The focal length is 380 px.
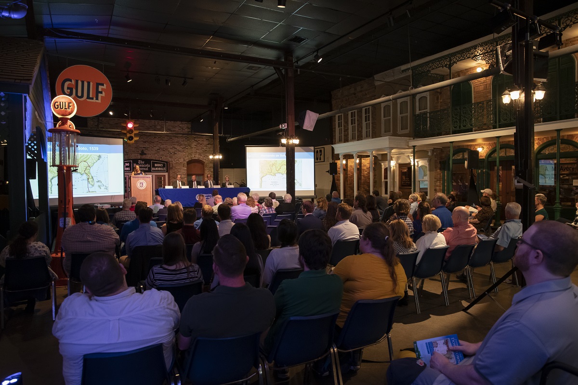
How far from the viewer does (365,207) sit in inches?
255

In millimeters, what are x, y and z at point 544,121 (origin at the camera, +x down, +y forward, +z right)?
(-1886, 10102, 6726)

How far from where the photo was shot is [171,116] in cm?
2044

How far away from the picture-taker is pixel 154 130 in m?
21.1

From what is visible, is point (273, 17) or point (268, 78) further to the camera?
point (268, 78)

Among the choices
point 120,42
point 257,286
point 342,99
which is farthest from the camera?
point 342,99

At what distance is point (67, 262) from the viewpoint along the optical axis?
4.31 m

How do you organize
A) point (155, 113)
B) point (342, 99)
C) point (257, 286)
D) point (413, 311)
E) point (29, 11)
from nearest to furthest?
point (257, 286), point (413, 311), point (29, 11), point (342, 99), point (155, 113)

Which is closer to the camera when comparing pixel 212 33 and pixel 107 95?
pixel 107 95

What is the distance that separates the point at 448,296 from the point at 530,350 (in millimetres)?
3948

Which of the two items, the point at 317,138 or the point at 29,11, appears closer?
the point at 29,11

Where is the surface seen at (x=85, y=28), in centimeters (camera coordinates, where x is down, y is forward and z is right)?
(-365, 850, -453)

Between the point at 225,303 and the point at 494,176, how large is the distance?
12.2 m

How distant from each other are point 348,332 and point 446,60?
1141cm

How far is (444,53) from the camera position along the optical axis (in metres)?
11.8

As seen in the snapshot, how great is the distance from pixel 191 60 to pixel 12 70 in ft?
20.4

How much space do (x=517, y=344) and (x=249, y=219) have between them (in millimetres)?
3265

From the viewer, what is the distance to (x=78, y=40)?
27.9 feet

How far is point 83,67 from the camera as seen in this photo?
24.5ft

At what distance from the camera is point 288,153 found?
11398mm

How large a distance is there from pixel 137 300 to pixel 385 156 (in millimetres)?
15119

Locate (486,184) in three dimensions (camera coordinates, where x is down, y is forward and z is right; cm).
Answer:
(-26, 1195, 617)

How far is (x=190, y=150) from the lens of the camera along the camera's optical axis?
2186 centimetres
